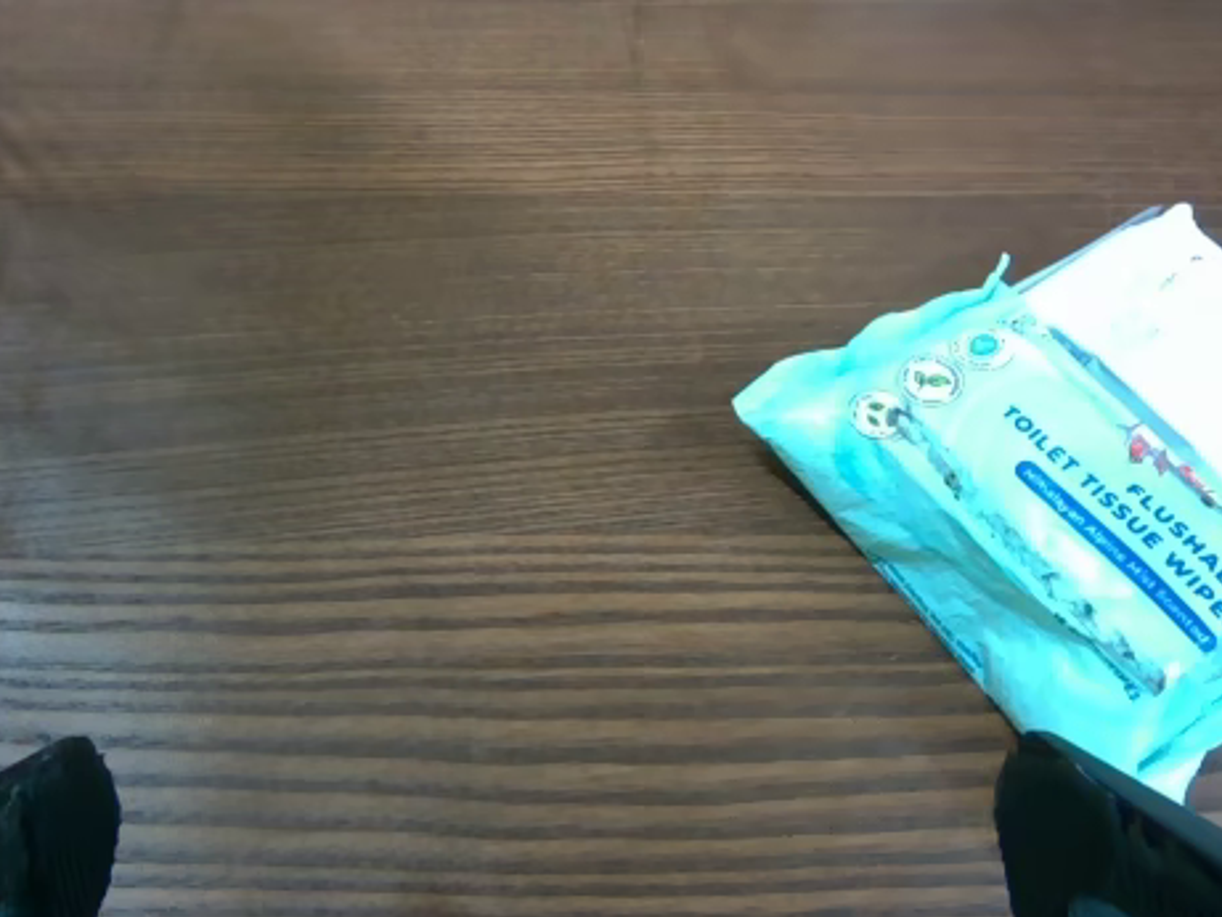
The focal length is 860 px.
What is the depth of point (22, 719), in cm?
18.6
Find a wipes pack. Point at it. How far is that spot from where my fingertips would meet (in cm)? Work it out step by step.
Where the fingertips would meet: pixel (553, 783), depth ≈ 9.5 cm
Wipes pack: pixel (1127, 608), depth ≈ 17.5 cm
Ahead = object depth - fingertip depth = 17.5 - 9.5 = 8.0 cm
Right of the fingertips ≈ 11.7 cm
Down from the fingertips ≈ -0.7 cm
Straight-line distance = √(ahead² + right² + down²) = √(8.0² + 11.7² + (-0.7)²) = 14.2 cm
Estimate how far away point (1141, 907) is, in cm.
7.1
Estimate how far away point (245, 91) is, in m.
0.29
